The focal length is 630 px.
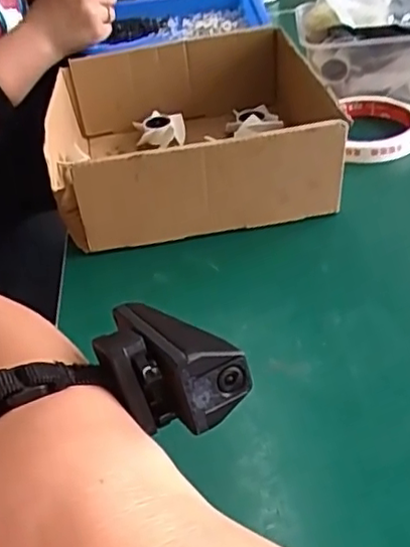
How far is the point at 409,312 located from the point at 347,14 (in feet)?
0.90

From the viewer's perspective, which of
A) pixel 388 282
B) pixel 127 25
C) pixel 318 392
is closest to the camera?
pixel 318 392

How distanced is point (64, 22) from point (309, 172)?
37.7 cm

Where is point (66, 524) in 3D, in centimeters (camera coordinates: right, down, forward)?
(-3.5, 6.4, 15.4)

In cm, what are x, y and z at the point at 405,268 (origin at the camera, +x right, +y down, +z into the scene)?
(13.1, -0.3, 41.7)

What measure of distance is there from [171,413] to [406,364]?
0.557 feet

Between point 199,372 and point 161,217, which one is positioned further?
point 161,217

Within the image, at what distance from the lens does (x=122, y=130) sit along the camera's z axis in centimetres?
59.3

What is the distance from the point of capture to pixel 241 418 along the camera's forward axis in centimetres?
32.0

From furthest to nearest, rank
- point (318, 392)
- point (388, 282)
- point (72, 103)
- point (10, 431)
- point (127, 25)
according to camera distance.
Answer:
point (127, 25) → point (72, 103) → point (388, 282) → point (318, 392) → point (10, 431)

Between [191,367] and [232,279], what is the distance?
0.20 meters

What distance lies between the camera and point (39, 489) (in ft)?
0.55

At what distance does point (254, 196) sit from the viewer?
43.5 centimetres

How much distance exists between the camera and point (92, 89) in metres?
0.56

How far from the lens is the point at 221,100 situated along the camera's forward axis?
0.60 m

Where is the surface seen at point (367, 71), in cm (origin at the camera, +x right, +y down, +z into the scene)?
(14.3, -17.7, 57.9)

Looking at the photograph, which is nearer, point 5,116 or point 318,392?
point 318,392

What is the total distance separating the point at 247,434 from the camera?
312 millimetres

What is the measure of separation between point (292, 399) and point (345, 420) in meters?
0.03

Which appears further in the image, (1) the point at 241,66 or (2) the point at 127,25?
(2) the point at 127,25

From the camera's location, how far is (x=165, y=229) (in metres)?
0.45

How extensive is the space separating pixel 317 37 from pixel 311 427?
38.9 cm

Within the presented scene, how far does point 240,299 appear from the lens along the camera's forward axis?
40.0cm
